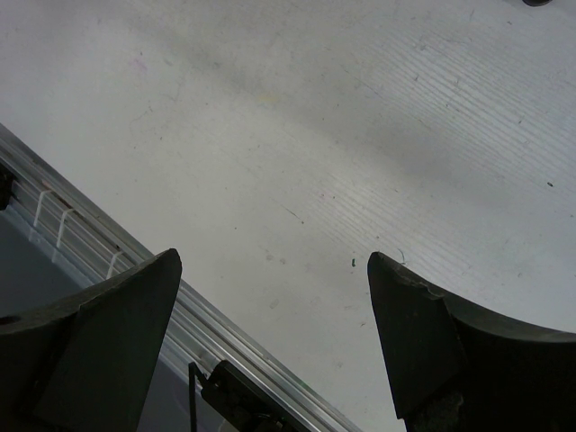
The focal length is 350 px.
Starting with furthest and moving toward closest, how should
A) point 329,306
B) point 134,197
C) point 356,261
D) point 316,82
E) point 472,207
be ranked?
point 134,197 > point 329,306 > point 356,261 > point 316,82 > point 472,207

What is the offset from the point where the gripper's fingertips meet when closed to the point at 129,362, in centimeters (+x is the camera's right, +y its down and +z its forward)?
(-4.1, 2.5, -4.6)

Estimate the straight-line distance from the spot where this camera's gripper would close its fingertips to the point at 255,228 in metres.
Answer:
0.220

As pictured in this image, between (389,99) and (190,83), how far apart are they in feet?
0.653

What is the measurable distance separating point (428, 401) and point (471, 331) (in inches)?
1.17

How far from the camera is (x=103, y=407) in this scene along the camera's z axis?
8.9cm

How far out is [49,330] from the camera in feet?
0.228

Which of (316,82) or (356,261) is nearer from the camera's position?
(316,82)

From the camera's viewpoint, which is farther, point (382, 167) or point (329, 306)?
point (329, 306)

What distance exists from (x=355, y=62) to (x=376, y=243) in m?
0.157

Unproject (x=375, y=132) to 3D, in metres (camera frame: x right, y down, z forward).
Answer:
(0.074, -0.075, 0.298)

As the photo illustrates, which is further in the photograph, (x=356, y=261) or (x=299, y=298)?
(x=299, y=298)

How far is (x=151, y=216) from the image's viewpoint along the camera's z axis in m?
0.420

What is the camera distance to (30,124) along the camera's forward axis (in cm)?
46.8

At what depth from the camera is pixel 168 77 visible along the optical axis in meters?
0.365

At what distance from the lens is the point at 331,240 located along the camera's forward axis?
337 mm

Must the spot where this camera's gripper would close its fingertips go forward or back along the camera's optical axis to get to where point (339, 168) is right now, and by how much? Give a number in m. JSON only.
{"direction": "forward", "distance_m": 0.168}

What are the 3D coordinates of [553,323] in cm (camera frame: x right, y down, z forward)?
(21.2, 8.2, 27.9)

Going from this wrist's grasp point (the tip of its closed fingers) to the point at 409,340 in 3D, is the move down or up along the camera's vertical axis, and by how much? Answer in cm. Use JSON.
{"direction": "down", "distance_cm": 1.8}

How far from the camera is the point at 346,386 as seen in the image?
0.369 metres

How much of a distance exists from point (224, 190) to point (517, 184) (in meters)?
0.263

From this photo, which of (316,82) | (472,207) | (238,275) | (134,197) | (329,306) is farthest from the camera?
(134,197)

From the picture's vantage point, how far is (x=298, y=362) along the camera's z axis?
386mm

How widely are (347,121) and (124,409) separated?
0.267m

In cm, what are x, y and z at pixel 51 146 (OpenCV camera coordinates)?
(-31.3, -9.9, 46.1)

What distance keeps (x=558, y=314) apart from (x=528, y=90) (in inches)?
6.87

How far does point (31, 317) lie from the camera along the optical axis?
0.258ft
